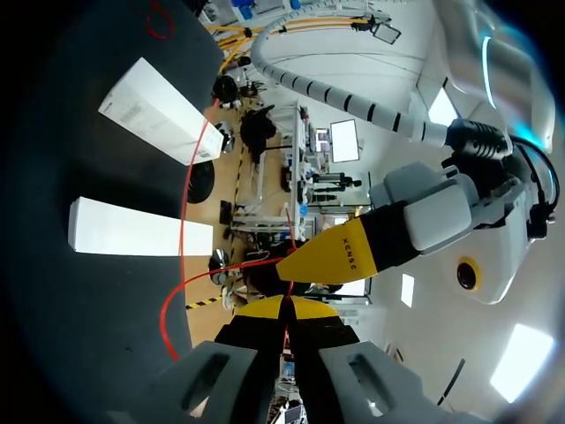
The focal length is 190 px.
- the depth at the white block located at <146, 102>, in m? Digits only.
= 0.18
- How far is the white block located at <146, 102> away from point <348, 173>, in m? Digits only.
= 6.34
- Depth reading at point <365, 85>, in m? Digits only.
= 2.17
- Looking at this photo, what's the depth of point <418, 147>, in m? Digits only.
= 2.51
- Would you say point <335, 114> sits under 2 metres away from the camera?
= No
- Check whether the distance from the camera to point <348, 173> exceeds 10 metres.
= No
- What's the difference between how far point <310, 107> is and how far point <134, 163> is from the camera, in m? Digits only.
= 2.60
